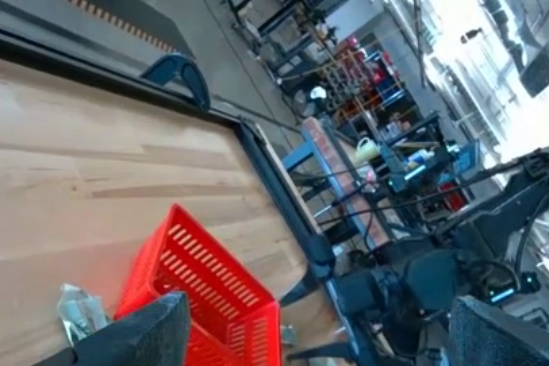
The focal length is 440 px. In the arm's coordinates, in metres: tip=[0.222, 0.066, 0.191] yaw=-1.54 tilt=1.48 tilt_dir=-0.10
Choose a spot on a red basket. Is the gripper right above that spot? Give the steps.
Red basket: at (183, 261)
Spot straight below the gripper: below the picture
Error right in the picture ≈ 0.052 m
Error up in the picture ≈ 0.259 m
Picture right, in the arm's axes = (cos(yaw), sin(yaw)) = (cos(-1.54), sin(-1.54)) = (0.031, -1.000)
Picture up, in the arm's axes = (-sin(yaw), cos(yaw)) = (1.000, 0.031)
Move = error right × picture right + error up × picture up = 0.052 × (0.031, -1.000) + 0.259 × (1.000, 0.031) = (0.261, -0.044) m
Goal = tip + move = (0.222, 0.066) + (0.261, -0.044) = (0.483, 0.022) m
Length of the move = √(0.261² + (-0.044)²) = 0.265 m
Lined up (within 0.02 m)? 0.265 ≥ 0.02, so no
